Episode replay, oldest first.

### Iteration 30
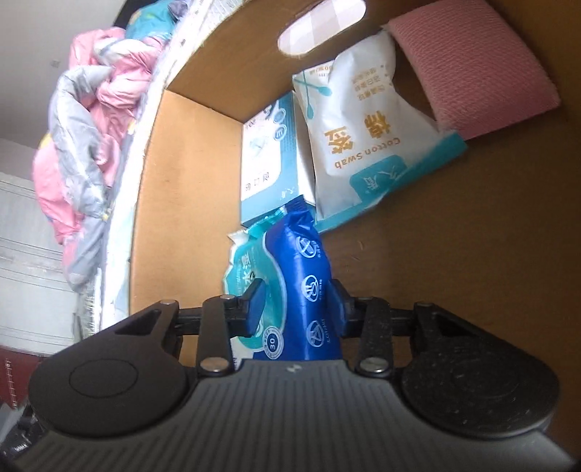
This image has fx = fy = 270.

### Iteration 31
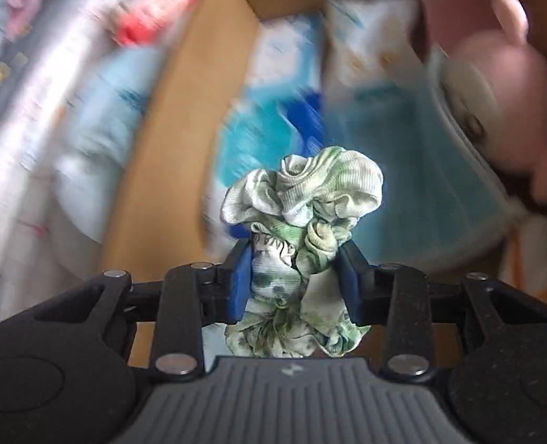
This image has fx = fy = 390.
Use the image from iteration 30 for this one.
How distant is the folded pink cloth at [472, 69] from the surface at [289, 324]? 16.8 cm
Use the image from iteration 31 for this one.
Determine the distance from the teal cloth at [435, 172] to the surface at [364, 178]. 13.2 cm
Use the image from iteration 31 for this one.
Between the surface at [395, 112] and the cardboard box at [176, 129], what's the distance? 17.1 cm
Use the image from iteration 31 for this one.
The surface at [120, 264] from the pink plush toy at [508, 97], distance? 26.1 cm
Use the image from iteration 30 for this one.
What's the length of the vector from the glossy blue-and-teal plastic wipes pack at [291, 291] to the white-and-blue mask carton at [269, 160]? 11.6 cm
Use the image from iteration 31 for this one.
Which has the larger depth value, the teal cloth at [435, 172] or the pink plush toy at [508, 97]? the teal cloth
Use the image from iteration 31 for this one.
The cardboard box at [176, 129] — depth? 29.9 cm
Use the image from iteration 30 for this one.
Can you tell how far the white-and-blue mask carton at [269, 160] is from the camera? 21.6 cm
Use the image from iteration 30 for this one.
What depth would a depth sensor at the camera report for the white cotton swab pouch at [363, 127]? 15.5 cm
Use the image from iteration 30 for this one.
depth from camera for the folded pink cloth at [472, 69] 10.3 cm
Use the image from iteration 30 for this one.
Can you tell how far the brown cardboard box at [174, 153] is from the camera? 19.9 cm
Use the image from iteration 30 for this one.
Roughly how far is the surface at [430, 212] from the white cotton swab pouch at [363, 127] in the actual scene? 6.5 cm
